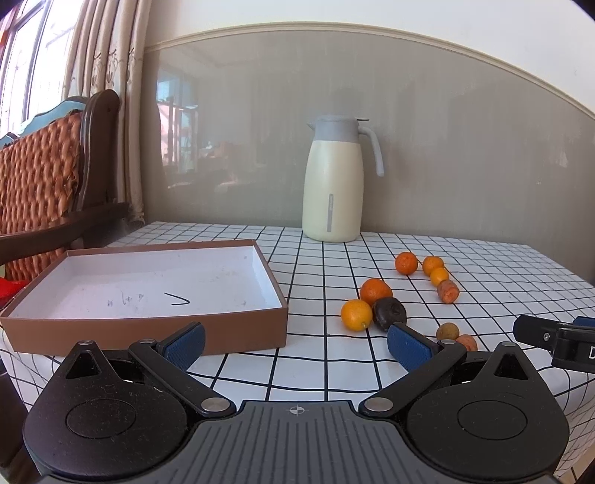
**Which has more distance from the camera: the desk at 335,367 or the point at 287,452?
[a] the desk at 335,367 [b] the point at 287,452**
a

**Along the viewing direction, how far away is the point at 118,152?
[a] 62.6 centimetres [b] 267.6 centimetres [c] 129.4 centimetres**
a

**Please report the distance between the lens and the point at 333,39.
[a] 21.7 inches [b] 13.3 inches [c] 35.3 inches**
a

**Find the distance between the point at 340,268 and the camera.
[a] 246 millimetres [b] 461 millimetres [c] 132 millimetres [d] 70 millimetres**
b

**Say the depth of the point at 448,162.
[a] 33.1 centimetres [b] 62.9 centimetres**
b

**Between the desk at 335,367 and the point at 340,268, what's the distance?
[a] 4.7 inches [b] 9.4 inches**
b

